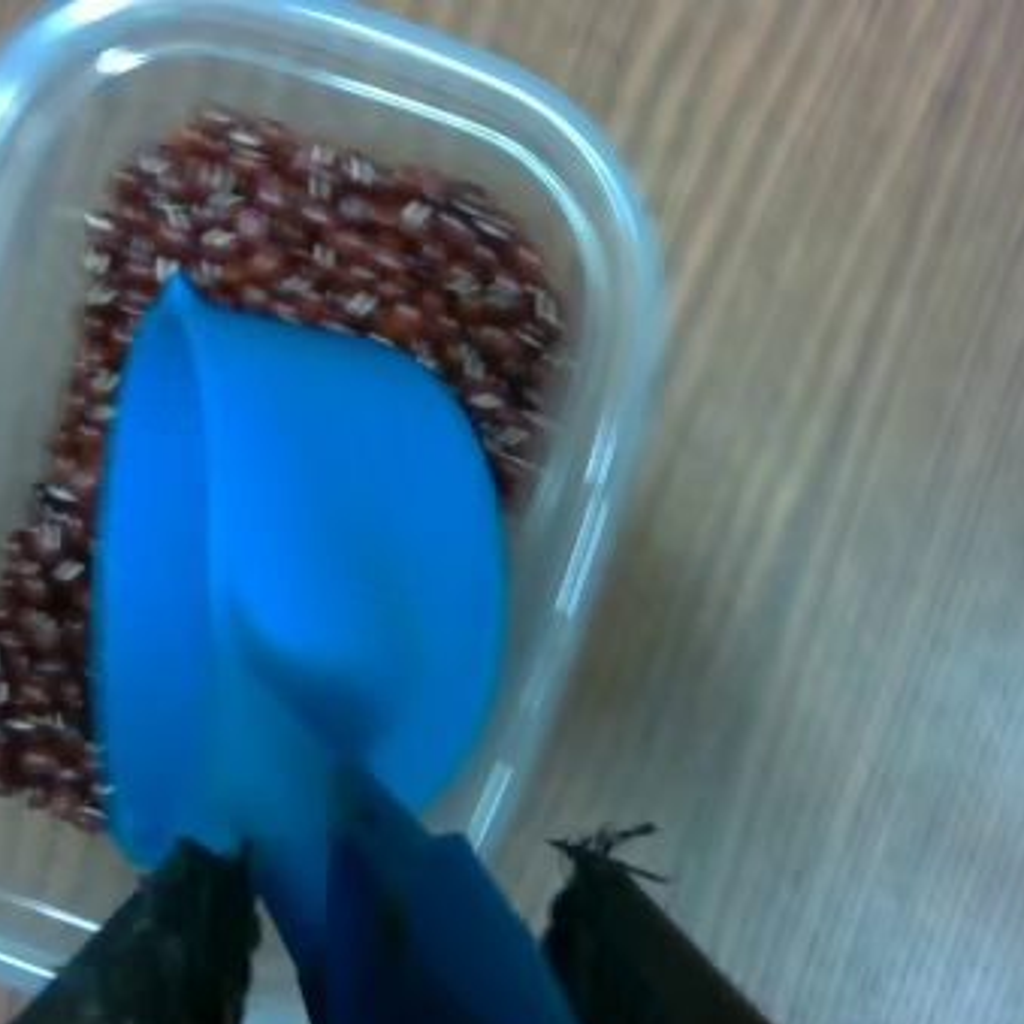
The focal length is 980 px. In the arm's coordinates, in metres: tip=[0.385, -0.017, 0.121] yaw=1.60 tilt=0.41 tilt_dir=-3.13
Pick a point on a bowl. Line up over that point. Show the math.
Bowl: pixel (104, 70)
Where the gripper would land: (411, 681)
Offset right in the image ≈ -0.050 m
Offset up in the image ≈ 0.108 m
Image right, in the arm's axes = (cos(yaw), sin(yaw)) = (cos(1.60), sin(1.60)) = (-0.029, 1.000)
Image up, in the arm's axes = (-sin(yaw), cos(yaw)) = (-1.000, -0.029)
Move = offset right × image right + offset up × image up = -0.050 × (-0.029, 1.000) + 0.108 × (-1.000, -0.029) = (-0.107, -0.053) m
New position = tip + move = (0.385, -0.017) + (-0.107, -0.053) = (0.278, -0.070) m
Length of the move = √((-0.107)² + (-0.053)²) = 0.119 m
Lined up before the move (within 0.02 m)? 0.119 ≥ 0.02, so no
